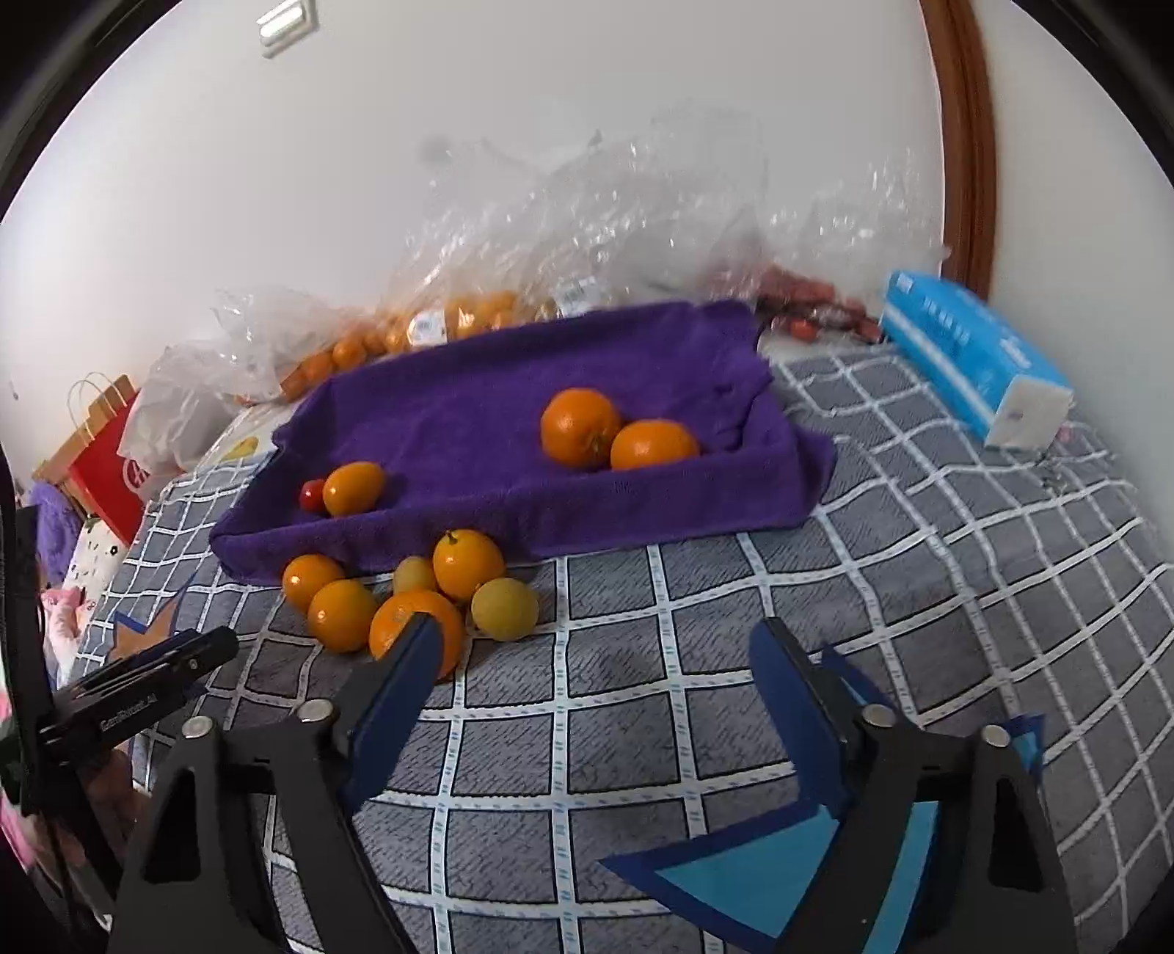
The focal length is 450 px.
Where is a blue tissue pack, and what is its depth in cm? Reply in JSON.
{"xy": [939, 329], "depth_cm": 22.7}
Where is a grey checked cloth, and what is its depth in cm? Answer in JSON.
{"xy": [532, 737], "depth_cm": 14.5}
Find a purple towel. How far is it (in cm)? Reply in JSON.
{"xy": [446, 419], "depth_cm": 31.3}
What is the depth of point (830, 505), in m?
0.201
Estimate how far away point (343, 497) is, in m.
0.231
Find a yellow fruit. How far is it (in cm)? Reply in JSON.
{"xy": [503, 607], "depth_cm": 16.9}
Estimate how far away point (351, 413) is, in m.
0.338
